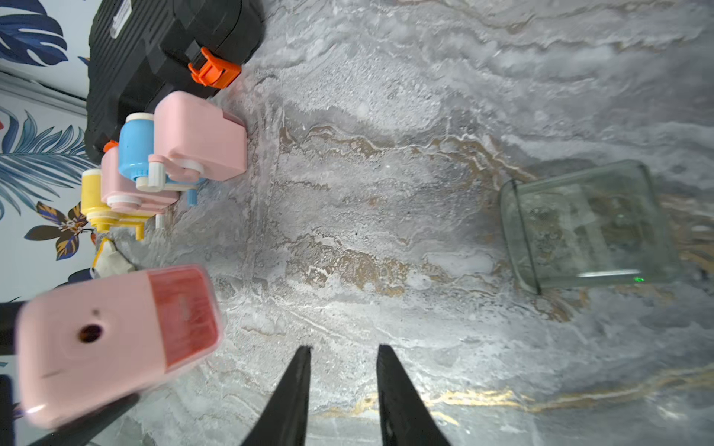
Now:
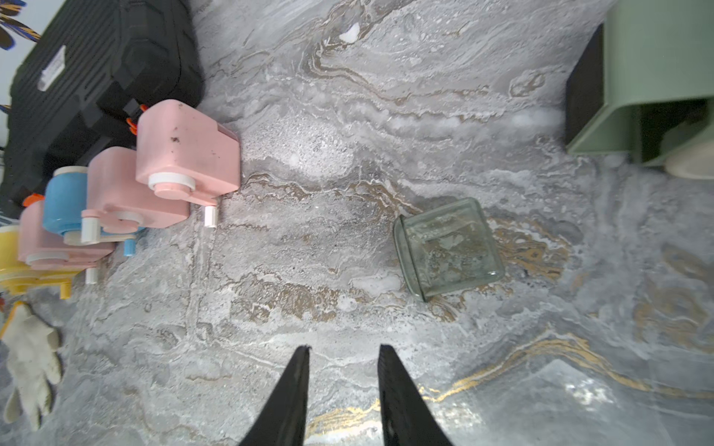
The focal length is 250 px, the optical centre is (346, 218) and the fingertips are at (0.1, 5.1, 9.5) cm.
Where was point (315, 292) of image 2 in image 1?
[381, 263]
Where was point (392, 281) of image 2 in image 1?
[481, 262]
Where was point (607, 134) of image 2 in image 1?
out of view
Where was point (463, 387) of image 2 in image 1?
[572, 403]
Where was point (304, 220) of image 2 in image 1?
[372, 180]
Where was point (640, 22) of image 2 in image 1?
out of view
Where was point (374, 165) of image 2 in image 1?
[468, 116]
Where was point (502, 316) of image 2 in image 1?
[650, 327]
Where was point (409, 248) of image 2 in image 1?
[522, 223]
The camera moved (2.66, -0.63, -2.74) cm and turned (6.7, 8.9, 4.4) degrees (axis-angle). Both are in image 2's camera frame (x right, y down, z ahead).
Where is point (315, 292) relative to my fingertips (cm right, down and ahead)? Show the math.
In image 1: (381, 263)
Lens distortion: small
With the camera's turn undone = (381, 263) rotated by (-6.7, -8.9, -4.4) degrees = (347, 292)
Disparity in x = 347 - 315 = 32 px
Pixels from centre = 347 - 346 = 1 px
Depth = (focal length * move right - pixels from centre * move ahead) / disparity = (250 * 2.66 - 1 * (-2.74)) / 32 = (665 - (-2.74)) / 32 = 667.74 / 32 = 20.9 cm
Right of the camera ≈ -2.5 cm
Down from the camera ≈ 5.8 cm
Offset = (right, down, depth) - fingertips = (-2.5, 5.8, 20.9) - (0.1, 5.1, 9.5) = (-2.6, 0.7, 11.4) cm
If I closed now, would that point be between the fingertips? no
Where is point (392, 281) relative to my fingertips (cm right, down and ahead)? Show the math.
In image 1: (481, 262)
Lens distortion: small
With the camera's turn undone = (481, 262) rotated by (-6.7, -8.9, -4.4) degrees = (441, 280)
Disparity in x = 441 - 392 = 49 px
Pixels from centre = 441 - 346 = 95 px
Depth = (focal length * move right - pixels from centre * move ahead) / disparity = (250 * 2.66 - 95 * (-2.74)) / 49 = (665 - (-260.3)) / 49 = 925.3 / 49 = 18.9 cm
Right of the camera ≈ 3.5 cm
Down from the camera ≈ 4.5 cm
Offset = (right, down, depth) - fingertips = (3.5, 4.5, 18.9) - (0.1, 5.1, 9.5) = (3.4, -0.6, 9.4) cm
If I closed now, would that point be between the fingertips? no
